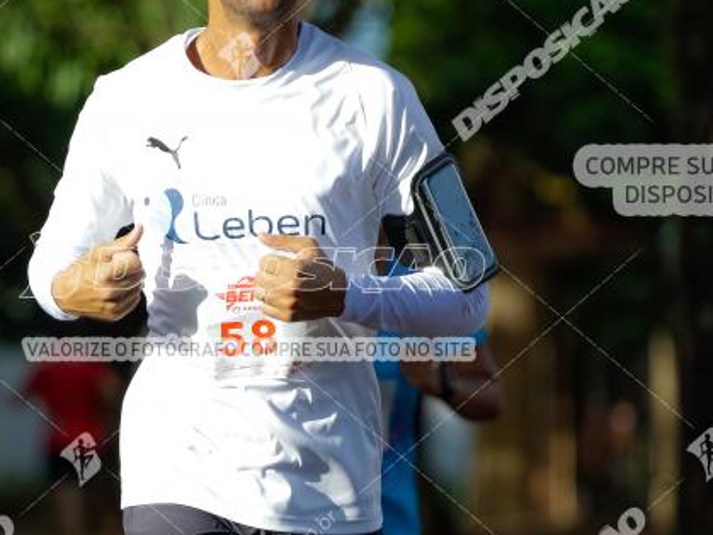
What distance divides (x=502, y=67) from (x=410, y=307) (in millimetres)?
38950

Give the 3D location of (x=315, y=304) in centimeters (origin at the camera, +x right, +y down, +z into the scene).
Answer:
(-7, 6, 927)

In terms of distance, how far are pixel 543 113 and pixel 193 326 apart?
4199cm

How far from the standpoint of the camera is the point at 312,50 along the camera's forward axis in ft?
33.1

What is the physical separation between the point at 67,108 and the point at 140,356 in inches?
1872

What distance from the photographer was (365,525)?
31.7 ft

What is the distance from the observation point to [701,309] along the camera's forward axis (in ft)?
87.6

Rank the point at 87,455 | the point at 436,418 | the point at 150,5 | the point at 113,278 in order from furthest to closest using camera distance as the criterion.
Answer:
1. the point at 436,418
2. the point at 150,5
3. the point at 87,455
4. the point at 113,278

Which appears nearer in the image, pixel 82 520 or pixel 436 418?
pixel 82 520

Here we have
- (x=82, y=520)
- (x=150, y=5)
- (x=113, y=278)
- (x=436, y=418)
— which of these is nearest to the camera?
(x=113, y=278)

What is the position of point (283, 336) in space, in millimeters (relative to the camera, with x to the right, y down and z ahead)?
(-124, 117, 9592)

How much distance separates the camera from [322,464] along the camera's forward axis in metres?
9.56

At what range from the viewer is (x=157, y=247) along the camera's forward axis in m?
9.74

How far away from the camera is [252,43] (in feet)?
32.6

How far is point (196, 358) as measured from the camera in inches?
378

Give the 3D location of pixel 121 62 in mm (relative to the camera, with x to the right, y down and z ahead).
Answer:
(-1439, -1257, 34561)

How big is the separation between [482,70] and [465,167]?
4399 mm

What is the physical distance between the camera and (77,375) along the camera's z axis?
3940 cm

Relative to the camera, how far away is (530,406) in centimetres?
6347

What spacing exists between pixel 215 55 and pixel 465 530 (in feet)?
168

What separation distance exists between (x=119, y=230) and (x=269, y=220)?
58cm

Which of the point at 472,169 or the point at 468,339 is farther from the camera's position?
the point at 472,169
